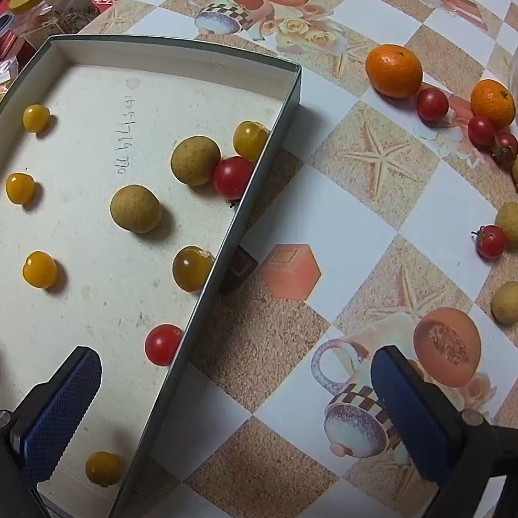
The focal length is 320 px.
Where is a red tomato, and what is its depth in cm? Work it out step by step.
Position in the image: (232, 175)
Endpoints: (222, 195), (240, 156)
Size in the image = √((240 - 222)² + (195 - 156)²) = 43 px
Actual size ≈ 2.2 cm
Depth = focal length · actual size / size in the image = 320 · 2.2 / 43 = 16.4 cm
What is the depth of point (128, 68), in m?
0.20
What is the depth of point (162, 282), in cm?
17.1
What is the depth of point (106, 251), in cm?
17.7
